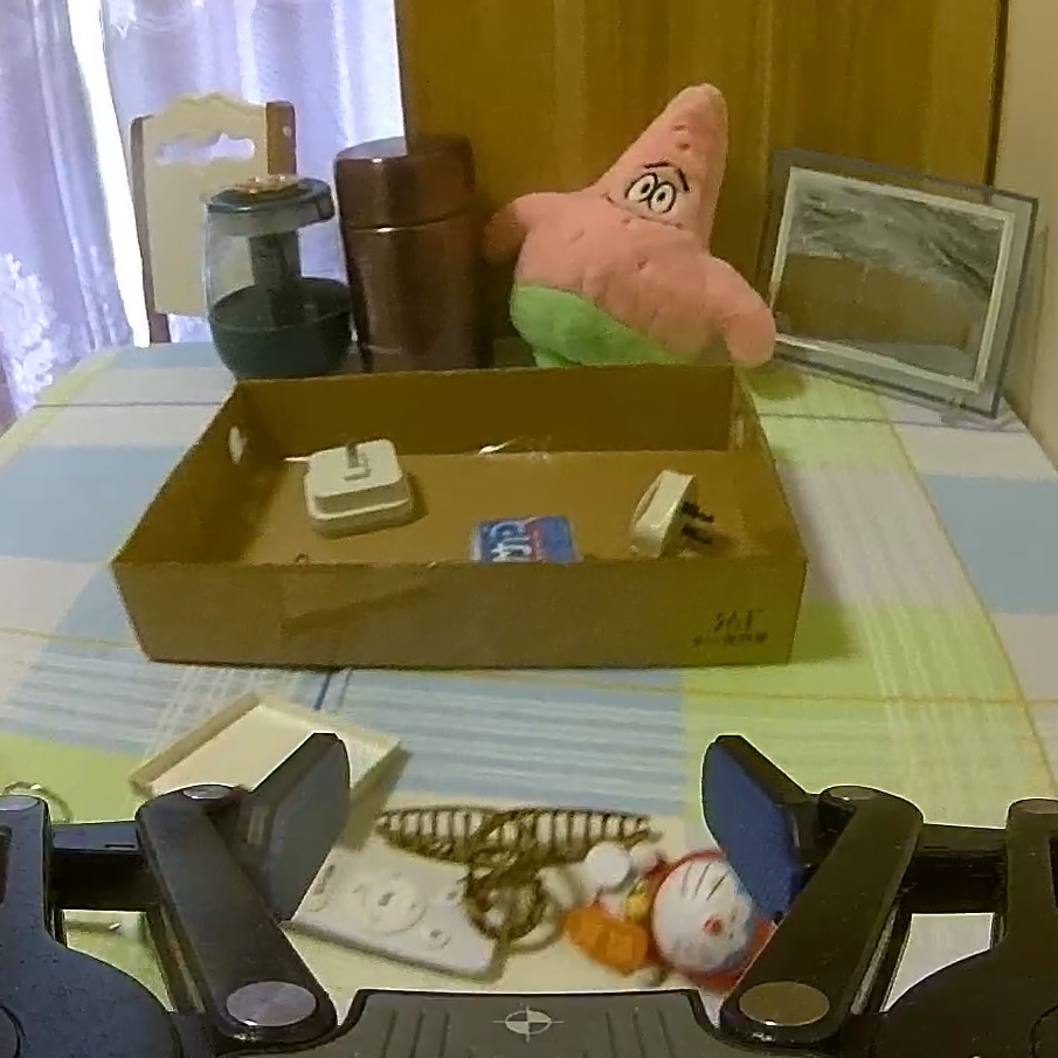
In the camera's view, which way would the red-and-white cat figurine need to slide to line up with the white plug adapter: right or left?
left
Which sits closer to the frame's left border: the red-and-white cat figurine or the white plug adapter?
the white plug adapter
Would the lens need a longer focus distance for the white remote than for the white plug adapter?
no
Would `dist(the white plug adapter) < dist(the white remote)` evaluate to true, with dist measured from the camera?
no
